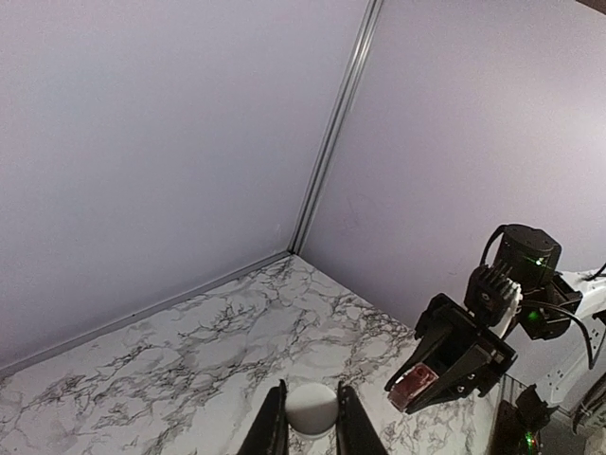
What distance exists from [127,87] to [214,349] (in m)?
0.476

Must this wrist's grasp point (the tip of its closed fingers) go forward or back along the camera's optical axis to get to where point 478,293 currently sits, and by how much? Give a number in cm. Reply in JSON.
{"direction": "forward", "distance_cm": 12.5}

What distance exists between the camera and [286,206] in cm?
87.3

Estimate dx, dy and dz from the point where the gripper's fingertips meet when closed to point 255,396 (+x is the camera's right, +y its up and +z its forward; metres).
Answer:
(-0.094, -0.229, 0.407)

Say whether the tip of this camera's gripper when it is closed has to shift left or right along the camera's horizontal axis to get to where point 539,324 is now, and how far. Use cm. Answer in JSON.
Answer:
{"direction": "right", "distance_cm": 26.2}

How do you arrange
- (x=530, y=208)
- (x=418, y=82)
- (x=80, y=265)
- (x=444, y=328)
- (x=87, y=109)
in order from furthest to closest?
(x=418, y=82)
(x=530, y=208)
(x=80, y=265)
(x=87, y=109)
(x=444, y=328)

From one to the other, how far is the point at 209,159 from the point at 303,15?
0.360 metres

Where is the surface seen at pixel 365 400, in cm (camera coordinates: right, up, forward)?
(11.0, -32.1, 55.4)

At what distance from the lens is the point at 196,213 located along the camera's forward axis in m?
0.615

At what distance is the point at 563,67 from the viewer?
0.493 m

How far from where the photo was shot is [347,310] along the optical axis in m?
0.796

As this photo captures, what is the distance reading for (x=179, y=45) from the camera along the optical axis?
403mm

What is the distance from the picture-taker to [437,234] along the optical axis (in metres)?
0.764

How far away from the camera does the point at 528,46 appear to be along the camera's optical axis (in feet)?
1.727

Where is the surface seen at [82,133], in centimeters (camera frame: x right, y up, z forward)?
(-31.4, 14.0, 35.4)

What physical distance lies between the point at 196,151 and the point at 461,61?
63.1 cm

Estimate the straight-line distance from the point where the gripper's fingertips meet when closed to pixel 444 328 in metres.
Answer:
0.204

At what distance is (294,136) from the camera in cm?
74.8

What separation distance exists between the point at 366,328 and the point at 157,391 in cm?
49.8

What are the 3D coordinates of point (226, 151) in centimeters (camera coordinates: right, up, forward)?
(-16.2, 16.2, 60.3)

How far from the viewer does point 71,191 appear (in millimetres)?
378

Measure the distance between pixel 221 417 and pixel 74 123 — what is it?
0.490m

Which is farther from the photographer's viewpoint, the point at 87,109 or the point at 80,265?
the point at 80,265

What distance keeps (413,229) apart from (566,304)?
0.515 meters

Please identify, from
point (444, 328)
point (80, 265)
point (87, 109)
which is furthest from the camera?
point (80, 265)

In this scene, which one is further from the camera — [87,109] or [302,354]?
[302,354]

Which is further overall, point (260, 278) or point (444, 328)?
point (260, 278)
